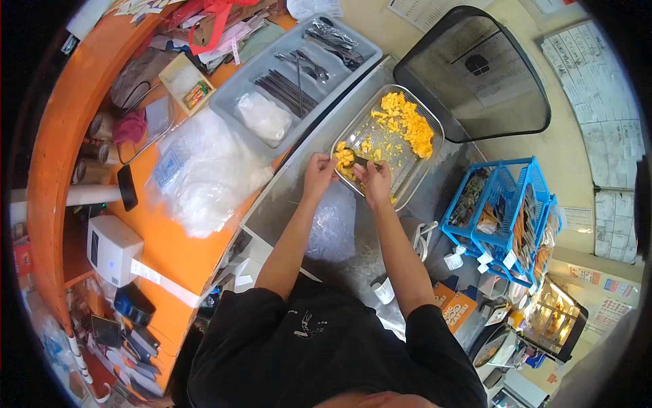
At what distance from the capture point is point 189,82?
17.71 inches

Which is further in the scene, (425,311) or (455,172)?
(455,172)

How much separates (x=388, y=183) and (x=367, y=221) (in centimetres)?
20.4

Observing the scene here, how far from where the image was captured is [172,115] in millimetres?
504

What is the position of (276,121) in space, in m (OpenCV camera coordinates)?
(-0.163, -0.249, 0.561)

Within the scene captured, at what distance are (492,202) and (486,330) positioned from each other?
2.894 feet

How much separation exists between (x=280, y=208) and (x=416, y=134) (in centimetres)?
49.6

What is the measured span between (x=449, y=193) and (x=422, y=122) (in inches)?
11.27

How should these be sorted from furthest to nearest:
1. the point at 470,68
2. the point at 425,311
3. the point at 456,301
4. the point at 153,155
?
1. the point at 456,301
2. the point at 153,155
3. the point at 470,68
4. the point at 425,311

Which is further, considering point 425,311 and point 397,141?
point 397,141

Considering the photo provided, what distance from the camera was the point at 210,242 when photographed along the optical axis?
1.854 feet

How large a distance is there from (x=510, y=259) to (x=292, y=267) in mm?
539

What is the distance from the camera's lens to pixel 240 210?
0.57m

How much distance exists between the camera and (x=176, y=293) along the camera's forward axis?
1.726 feet

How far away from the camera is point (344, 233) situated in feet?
2.06

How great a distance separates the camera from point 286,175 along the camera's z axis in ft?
1.91

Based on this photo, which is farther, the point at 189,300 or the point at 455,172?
the point at 455,172

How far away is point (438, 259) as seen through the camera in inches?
28.13

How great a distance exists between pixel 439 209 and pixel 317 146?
0.48m

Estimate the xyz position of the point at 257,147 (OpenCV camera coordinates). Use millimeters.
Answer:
(-214, -172, 561)

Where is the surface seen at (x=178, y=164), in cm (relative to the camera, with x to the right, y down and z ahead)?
(-44.7, -12.3, 48.1)

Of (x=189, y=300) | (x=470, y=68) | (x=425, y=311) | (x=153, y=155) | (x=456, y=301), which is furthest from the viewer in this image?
(x=456, y=301)

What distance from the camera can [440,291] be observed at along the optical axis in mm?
590
